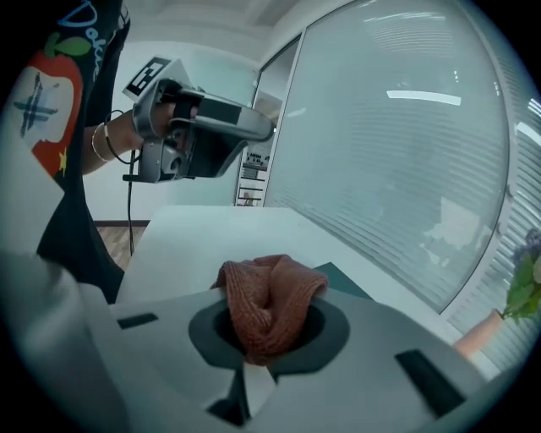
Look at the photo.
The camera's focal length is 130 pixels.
### At what distance from the camera does pixel 381,293 appear?
Around 22.5 cm

### From the camera, how far is pixel 323,173?
Around 53.9 cm

### Could you figure out which of pixel 289,240 and pixel 341,153 is farther away?
Pixel 341,153

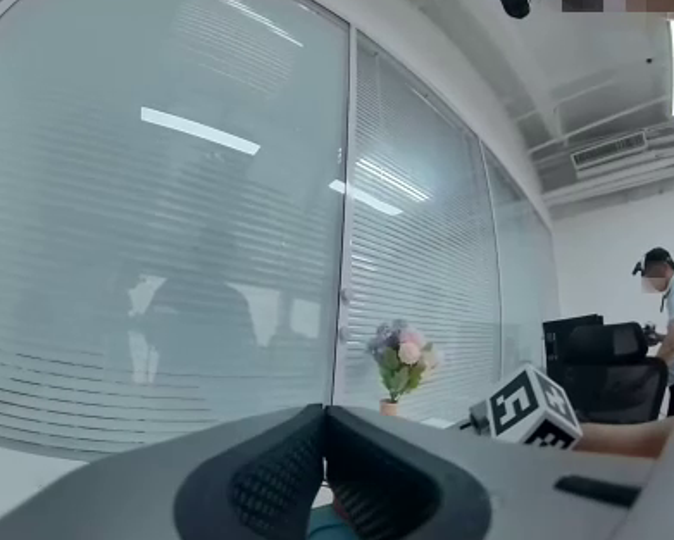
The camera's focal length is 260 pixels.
### At what distance from the camera does pixel 395,401 appear?
Around 56.3 cm

### From the camera, how far is pixel 285,68?
Around 67.1 cm

### Could you figure out which of pixel 373,38 and pixel 161,414 is farther away?
Pixel 373,38

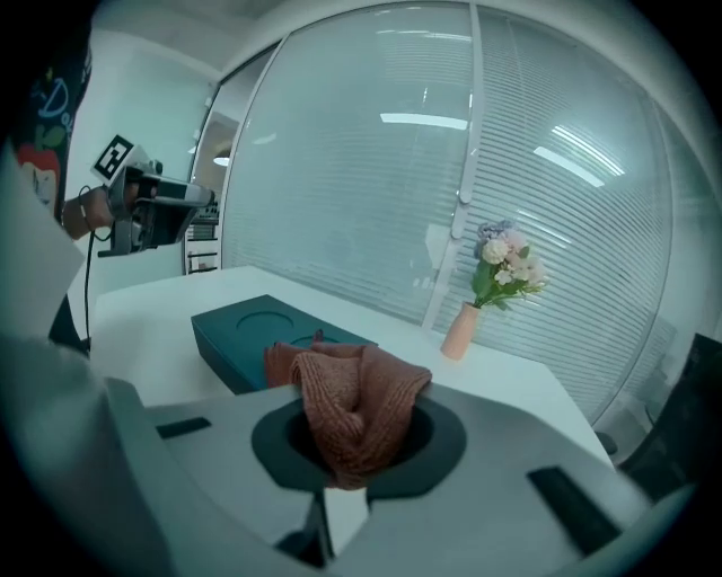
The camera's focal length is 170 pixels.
### At what distance from the camera does pixel 425,144 appear?
Around 39.3 cm

### From the camera, how far is pixel 301,172?
Around 55.2 cm

### Could you figure out which of pixel 433,373 and pixel 323,259 is farther away?
Pixel 323,259

